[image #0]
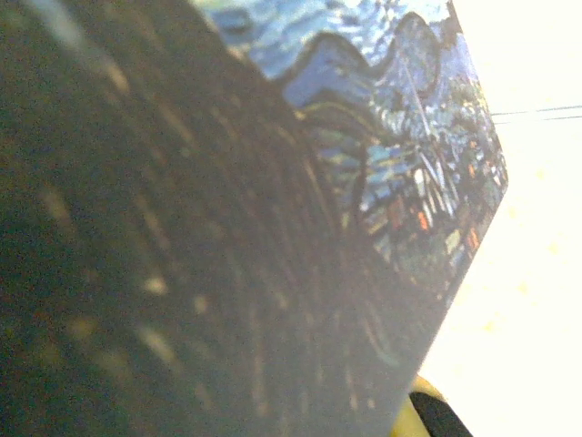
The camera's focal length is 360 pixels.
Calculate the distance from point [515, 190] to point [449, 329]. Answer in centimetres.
approximately 29.7 centimeters
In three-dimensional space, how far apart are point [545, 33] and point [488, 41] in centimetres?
approximately 7.7 centimeters
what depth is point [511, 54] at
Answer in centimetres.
approximately 57.6 centimeters
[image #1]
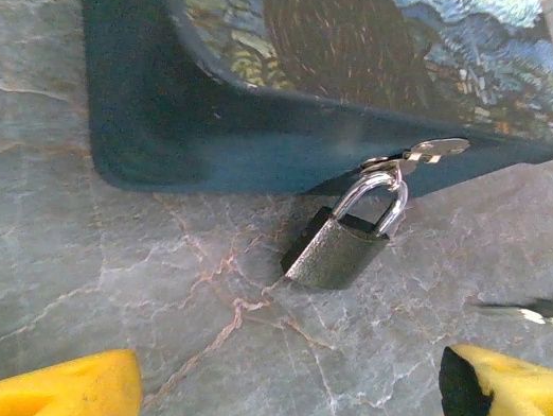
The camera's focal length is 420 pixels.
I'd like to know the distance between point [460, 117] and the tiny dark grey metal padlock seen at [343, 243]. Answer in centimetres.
approximately 5.5 centimeters
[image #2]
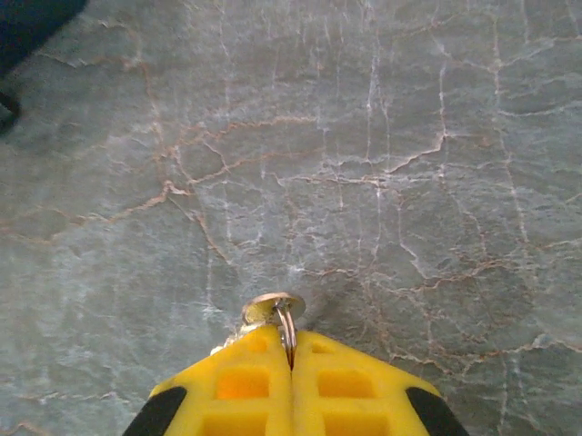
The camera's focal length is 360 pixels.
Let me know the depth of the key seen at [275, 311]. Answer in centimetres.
approximately 9.8 centimeters
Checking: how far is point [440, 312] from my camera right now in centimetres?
approximately 9.9 centimeters
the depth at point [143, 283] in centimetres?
approximately 14.8 centimeters
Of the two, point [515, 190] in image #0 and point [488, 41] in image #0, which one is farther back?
point [515, 190] in image #0
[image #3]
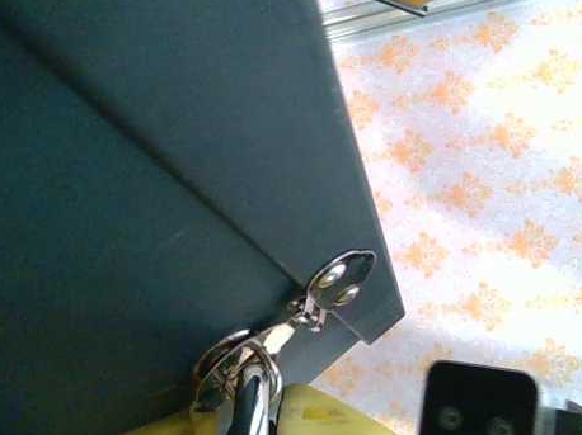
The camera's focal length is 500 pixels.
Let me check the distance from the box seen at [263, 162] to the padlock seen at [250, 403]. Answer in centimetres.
approximately 3.6 centimeters
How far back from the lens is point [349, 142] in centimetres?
approximately 7.6 centimeters
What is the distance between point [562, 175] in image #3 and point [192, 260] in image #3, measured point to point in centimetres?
approximately 67.2 centimeters
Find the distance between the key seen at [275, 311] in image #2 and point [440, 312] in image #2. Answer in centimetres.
approximately 4.6 centimeters
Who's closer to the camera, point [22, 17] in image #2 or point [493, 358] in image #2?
point [493, 358] in image #2
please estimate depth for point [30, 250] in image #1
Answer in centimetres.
approximately 11.3 centimeters
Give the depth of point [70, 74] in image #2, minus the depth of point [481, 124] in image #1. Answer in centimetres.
6.6 centimeters
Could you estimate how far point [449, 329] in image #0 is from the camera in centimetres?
approximately 64.2 centimeters
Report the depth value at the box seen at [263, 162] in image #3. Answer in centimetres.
approximately 6.5 centimeters
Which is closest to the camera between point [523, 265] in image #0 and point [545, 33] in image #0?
point [545, 33] in image #0
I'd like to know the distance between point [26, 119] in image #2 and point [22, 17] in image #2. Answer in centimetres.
approximately 5.2 centimeters
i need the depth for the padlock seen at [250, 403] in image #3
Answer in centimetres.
approximately 7.3 centimeters
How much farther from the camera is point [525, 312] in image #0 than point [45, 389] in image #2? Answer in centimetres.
45.5 centimeters
